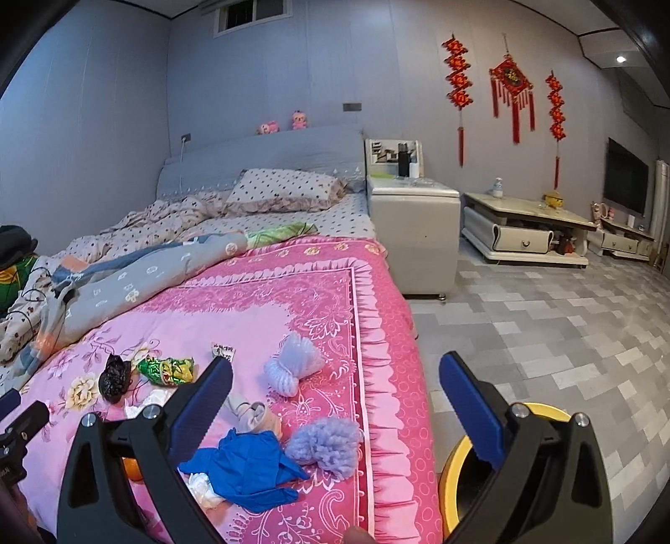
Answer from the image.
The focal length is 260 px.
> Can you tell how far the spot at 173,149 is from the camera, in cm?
~210.5 cm
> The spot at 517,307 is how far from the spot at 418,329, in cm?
~67.9 cm
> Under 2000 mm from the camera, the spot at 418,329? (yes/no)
yes
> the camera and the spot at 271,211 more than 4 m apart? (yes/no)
no
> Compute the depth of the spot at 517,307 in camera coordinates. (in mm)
~1236 mm
